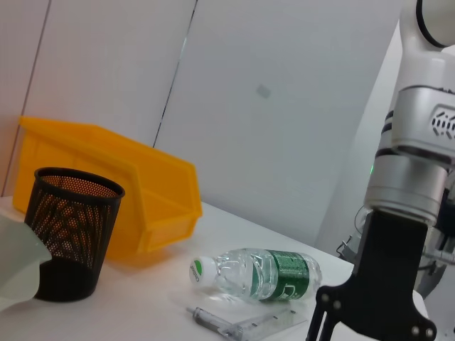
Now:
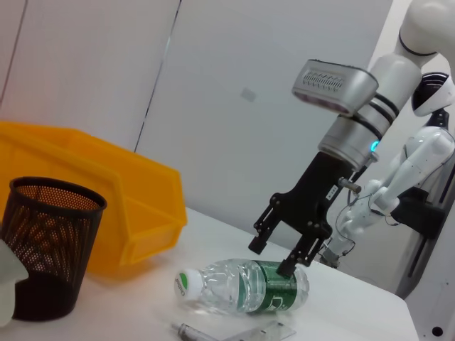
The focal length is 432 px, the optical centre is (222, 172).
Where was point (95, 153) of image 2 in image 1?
[114, 148]
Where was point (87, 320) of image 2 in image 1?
[106, 302]
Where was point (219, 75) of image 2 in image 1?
[234, 73]
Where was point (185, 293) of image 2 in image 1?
[199, 279]
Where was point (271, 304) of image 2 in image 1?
[284, 292]
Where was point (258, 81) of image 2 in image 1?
[273, 77]
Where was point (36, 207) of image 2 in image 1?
[59, 193]
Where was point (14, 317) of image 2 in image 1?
[37, 297]
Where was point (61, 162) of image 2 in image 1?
[82, 154]
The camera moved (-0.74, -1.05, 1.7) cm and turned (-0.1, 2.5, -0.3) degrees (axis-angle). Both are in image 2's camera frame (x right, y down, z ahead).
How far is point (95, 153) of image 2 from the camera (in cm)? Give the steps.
Match in image 1: (114, 148)
Lens distortion: small
With the camera's turn undone = (114, 148) rotated by (0.1, -2.5, 0.3) degrees = (94, 146)
Shift in y = 146 - 153 = -7 px, too small to triangulate
Estimated depth ≈ 60.2 cm
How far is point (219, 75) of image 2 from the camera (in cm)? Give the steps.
Match in image 1: (234, 73)
Lens distortion: small
With the camera's turn undone = (234, 73) rotated by (0.1, -2.5, 0.3) degrees = (216, 72)
Shift in x = 216 - 219 = -3 px, too small to triangulate
Estimated depth ≈ 88.7 cm
